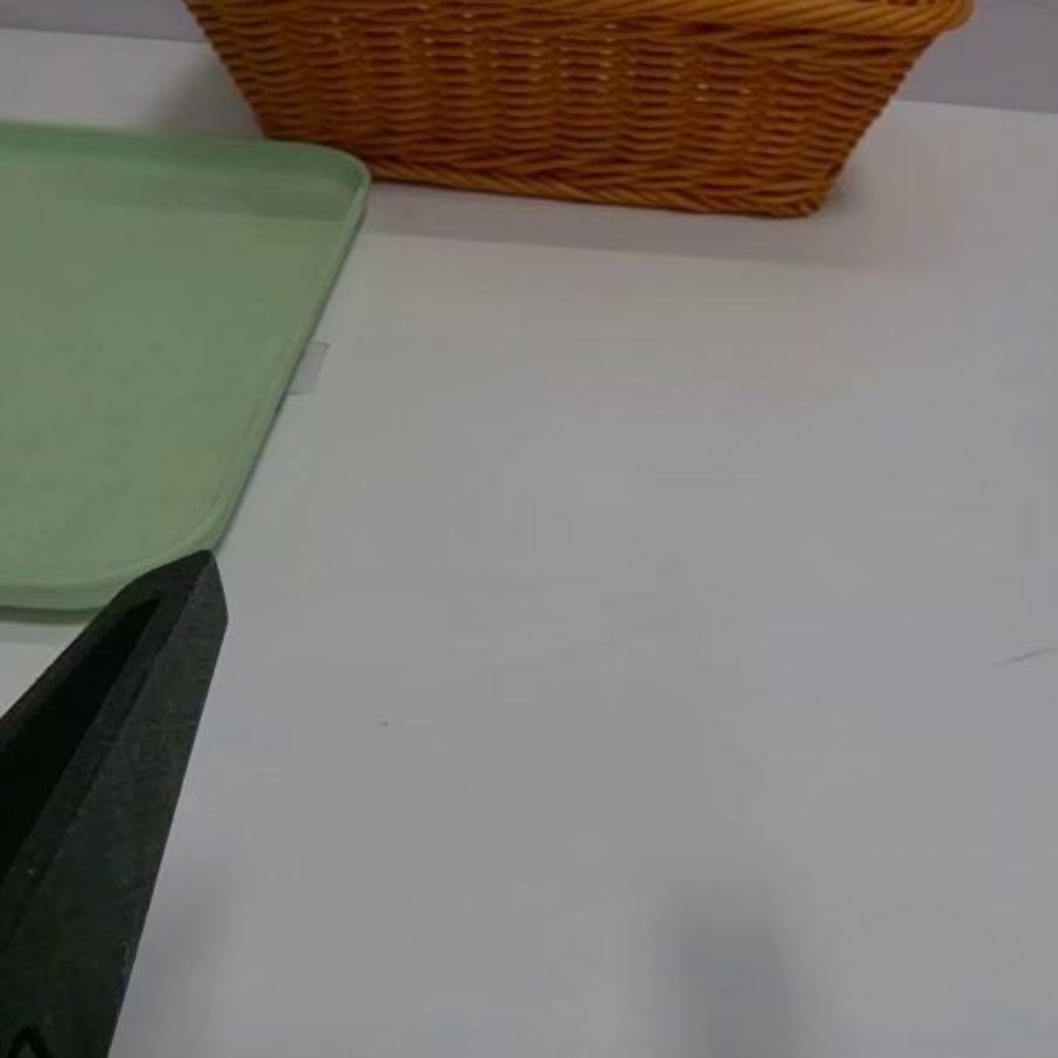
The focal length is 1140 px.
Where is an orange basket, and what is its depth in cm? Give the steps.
Position in the image: (634, 102)
Edges: (252, 108), (882, 108)
Span in the image = 882 − 252 = 630 px
Real span ≈ 23.6 cm
Depth = focal length × real span ÷ span in the image = 1140 × 23.6 ÷ 630 = 42.7 cm
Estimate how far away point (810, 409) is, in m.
0.348
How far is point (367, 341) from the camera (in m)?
0.359
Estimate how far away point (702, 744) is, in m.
0.245
